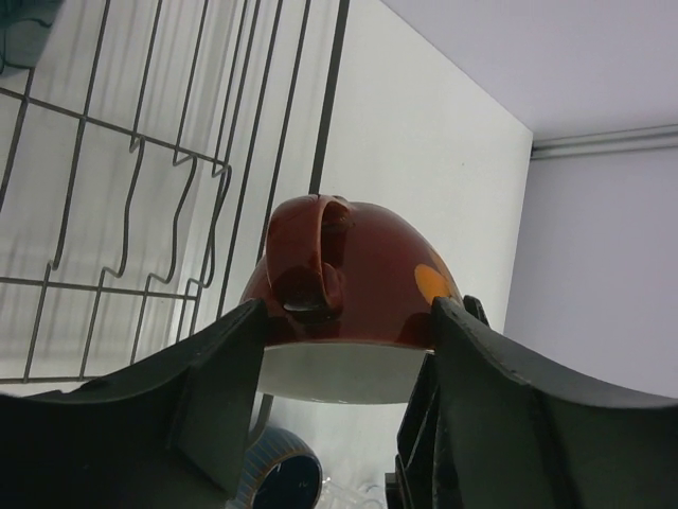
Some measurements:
gripper has to go right for the red handle? Write 1 for yes and 0 for no.
0
my fingertips and the mug at (350, 280): how far apart, in millimeters?
approximately 10 millimetres
